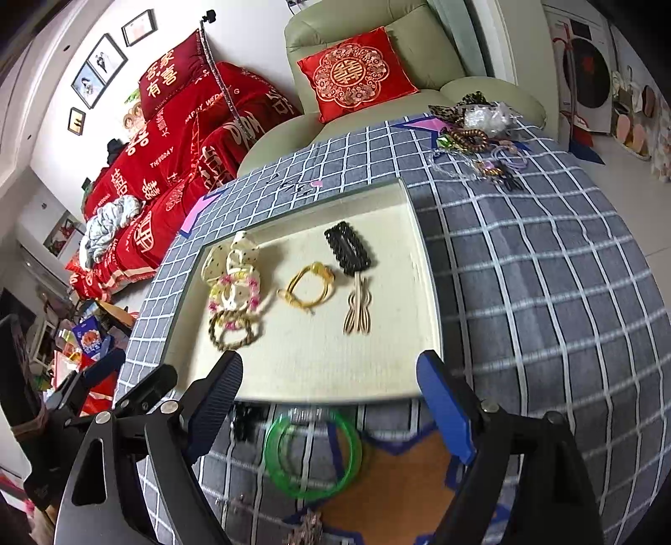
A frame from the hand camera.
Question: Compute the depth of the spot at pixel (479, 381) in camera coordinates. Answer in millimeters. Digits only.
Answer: 148

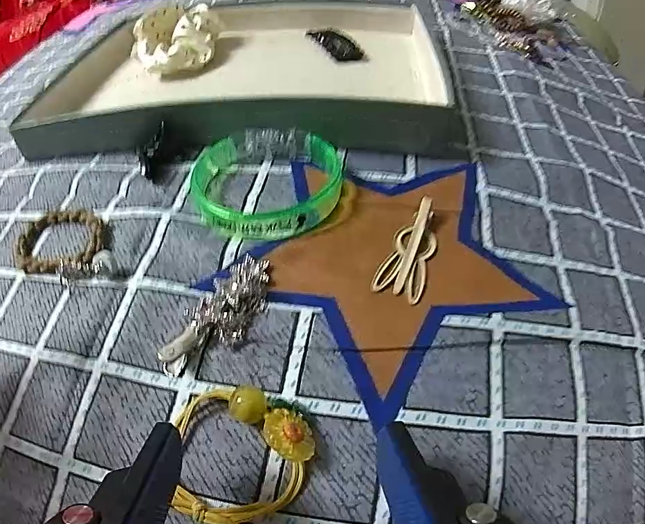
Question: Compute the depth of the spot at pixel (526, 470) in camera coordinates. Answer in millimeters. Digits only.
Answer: 129

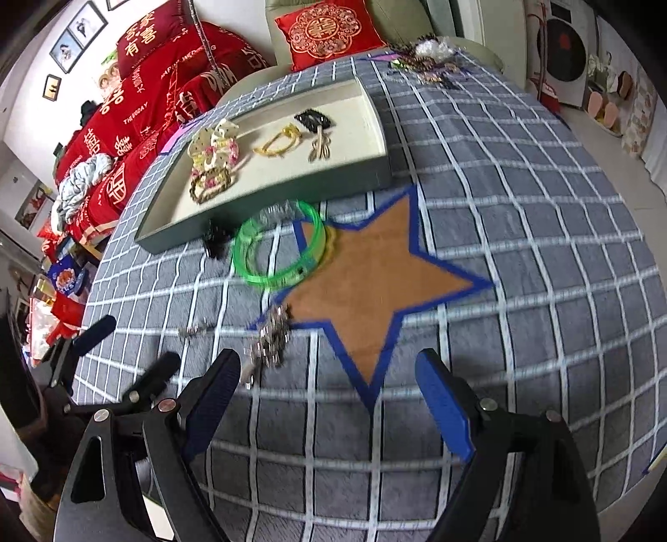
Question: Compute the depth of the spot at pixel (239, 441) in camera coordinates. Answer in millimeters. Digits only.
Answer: 142

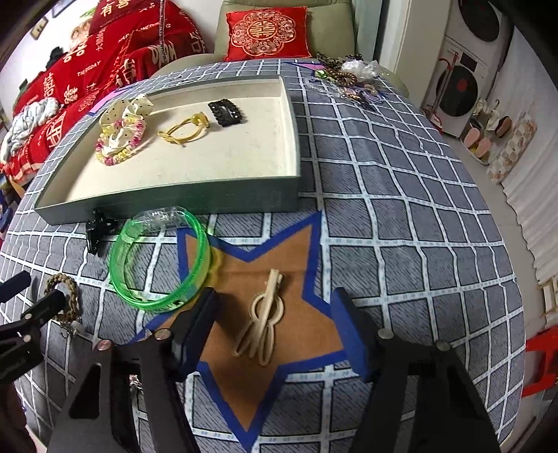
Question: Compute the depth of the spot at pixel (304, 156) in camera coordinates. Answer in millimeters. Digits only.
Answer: 187

